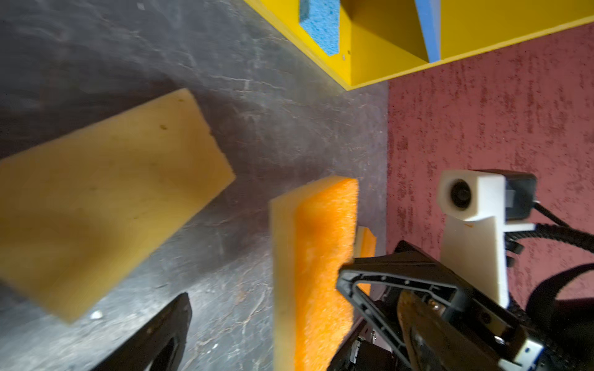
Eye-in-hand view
The depth of the sponge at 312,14 relative to the smooth pale yellow foam block at 102,191, from the camera's perspective: farther.
To avoid the smooth pale yellow foam block at 102,191, the gripper should sidestep right.
If the robot picked up the sponge, it would carry it to the smooth pale yellow foam block at 102,191 by moving it to the left in the frame.
The answer for where the smooth pale yellow foam block at 102,191 is vertically in the image relative to the sponge is down.
